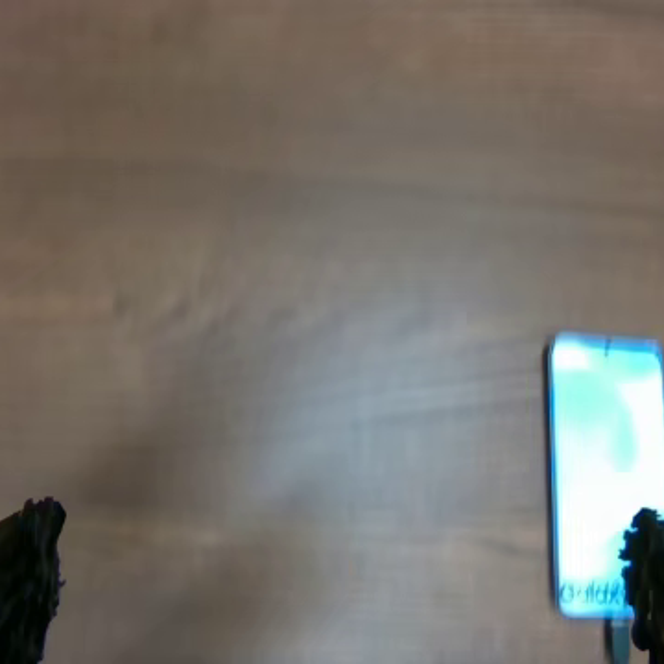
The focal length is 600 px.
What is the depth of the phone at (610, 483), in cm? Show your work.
Physical span ≈ 16.5 cm
Endpoints: (603, 336), (617, 618)
Span in the image = √((617 − 603)² + (618 − 336)²) = 282 px
Depth = focal length × physical span / span in the image = 600 × 16.5 / 282 = 35.1 cm
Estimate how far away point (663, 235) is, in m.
0.406
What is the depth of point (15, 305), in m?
0.336
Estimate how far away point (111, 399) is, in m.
0.332
